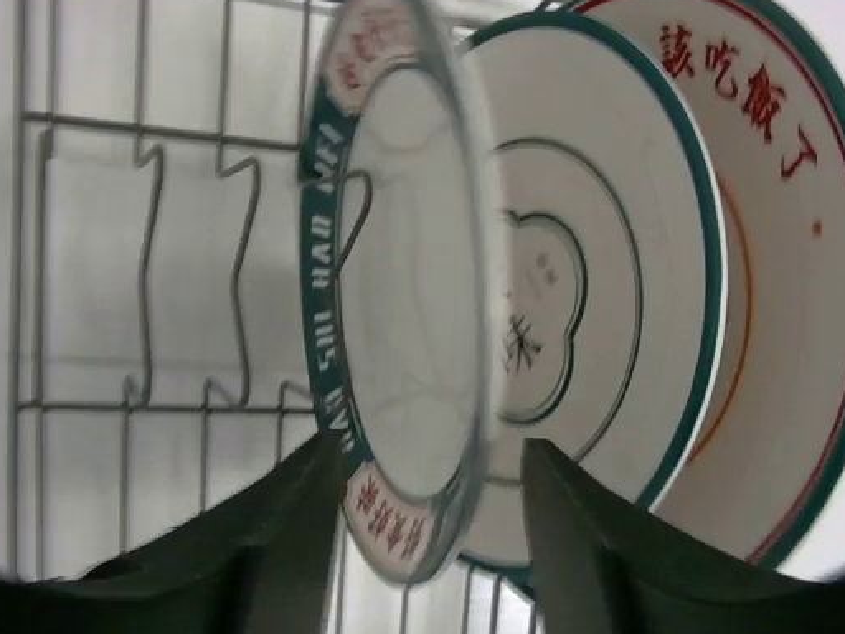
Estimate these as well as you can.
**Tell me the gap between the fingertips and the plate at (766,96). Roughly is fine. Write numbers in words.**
one hundred thirteen millimetres

